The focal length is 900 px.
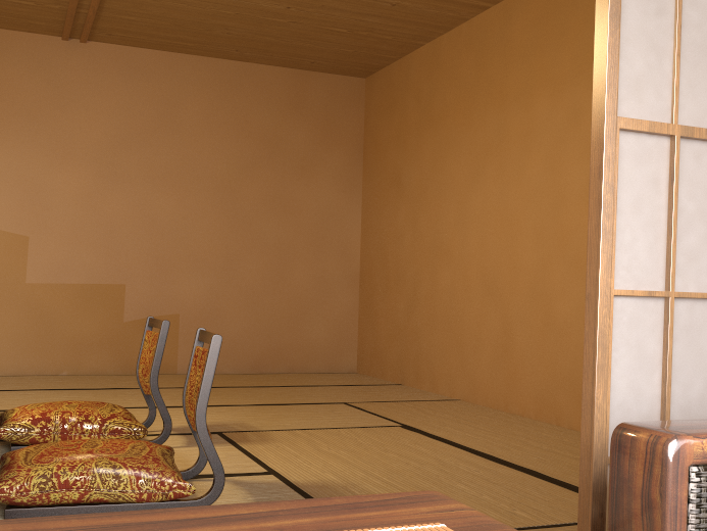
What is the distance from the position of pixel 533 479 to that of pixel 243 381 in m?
3.70

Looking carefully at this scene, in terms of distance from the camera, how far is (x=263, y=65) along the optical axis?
7467 millimetres

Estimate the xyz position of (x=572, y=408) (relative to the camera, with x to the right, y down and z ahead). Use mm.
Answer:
(1155, 754, 4672)

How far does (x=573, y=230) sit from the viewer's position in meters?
4.74

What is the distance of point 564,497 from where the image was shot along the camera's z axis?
10.0 feet

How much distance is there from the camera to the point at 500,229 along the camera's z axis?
18.0ft

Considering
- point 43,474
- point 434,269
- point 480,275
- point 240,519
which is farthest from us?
point 434,269

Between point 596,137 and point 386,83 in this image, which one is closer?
point 596,137

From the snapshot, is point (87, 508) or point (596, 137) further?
point (87, 508)

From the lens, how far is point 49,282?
6.87m

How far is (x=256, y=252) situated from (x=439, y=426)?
3.15 meters

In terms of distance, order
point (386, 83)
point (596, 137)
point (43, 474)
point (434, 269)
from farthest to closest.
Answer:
1. point (386, 83)
2. point (434, 269)
3. point (43, 474)
4. point (596, 137)

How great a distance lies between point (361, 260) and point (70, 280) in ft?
7.58

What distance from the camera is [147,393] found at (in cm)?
423

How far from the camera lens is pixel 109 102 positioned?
7051 millimetres

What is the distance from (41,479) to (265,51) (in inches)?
195

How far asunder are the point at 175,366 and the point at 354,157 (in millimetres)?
2269

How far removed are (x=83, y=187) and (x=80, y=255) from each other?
1.68 ft

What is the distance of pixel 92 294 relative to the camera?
6976 millimetres

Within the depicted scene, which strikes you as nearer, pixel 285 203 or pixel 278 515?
pixel 278 515

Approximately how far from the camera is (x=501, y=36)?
558 centimetres

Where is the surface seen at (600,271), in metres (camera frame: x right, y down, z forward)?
(0.42, 0.01, 1.53)

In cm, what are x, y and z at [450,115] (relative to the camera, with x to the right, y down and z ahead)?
(66, -102, 620)
